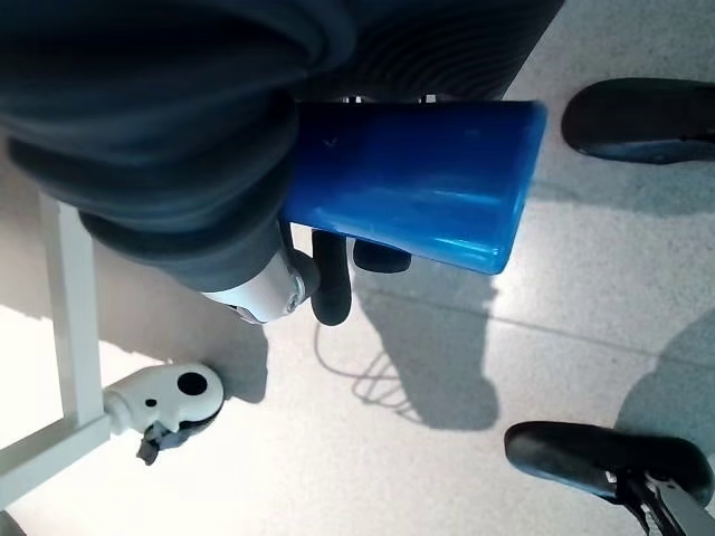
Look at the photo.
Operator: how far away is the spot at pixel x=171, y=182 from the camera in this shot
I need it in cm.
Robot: 5.0 centimeters
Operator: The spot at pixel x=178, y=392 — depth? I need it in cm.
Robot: 50.8 centimeters
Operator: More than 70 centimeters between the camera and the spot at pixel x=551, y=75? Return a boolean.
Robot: false
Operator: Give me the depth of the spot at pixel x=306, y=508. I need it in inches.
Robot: 22.6 inches
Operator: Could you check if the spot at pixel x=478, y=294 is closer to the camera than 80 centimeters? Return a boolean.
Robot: true
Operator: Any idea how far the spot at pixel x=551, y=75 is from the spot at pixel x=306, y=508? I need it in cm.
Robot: 67.5 centimeters
